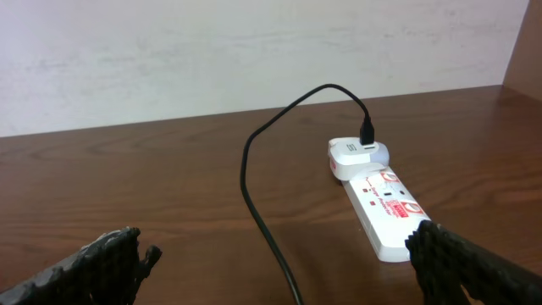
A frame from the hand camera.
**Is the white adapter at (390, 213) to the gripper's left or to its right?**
Right

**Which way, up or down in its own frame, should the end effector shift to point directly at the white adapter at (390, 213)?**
Down

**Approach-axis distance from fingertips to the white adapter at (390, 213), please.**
~16.6cm

